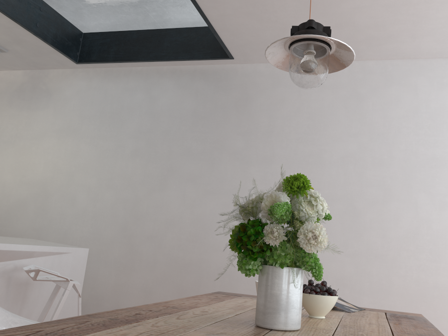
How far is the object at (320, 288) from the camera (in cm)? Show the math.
Opposite edges: (303, 288), (336, 290)
True size ≈ 11.9 cm
Apparent size = √((336 - 303)² + (290 - 288)²) = 33 px
Focal length ≈ 440 px
Distance from the camera = focal length × true size / apparent size = 440 × 11.9 / 33 = 158.7 cm
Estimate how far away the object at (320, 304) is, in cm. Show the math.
Opposite edges: (302, 300), (337, 300)
True size ≈ 12.3 cm
Apparent size = 337 - 302 = 35 px
Distance from the camera = focal length × true size / apparent size = 440 × 12.3 / 35 = 154.6 cm
